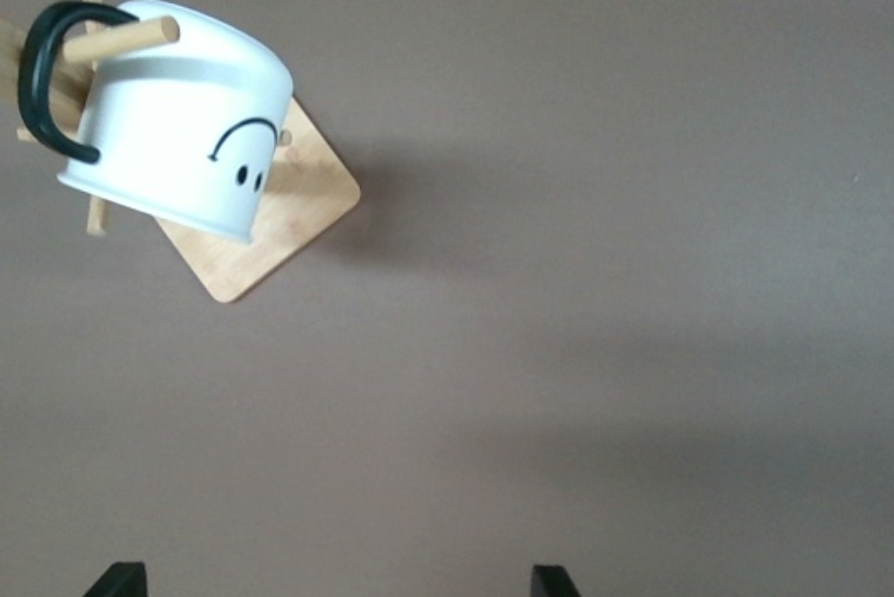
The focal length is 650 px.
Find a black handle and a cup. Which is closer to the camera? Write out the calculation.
Black handle: pixel (44, 39), depth ≈ 24.8 cm
Cup: pixel (182, 120), depth ≈ 27.5 cm
Compare the depths: 24.8 < 27.5
Closer: black handle
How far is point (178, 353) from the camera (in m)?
0.588
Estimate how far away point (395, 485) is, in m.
0.578
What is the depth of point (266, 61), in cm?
28.7
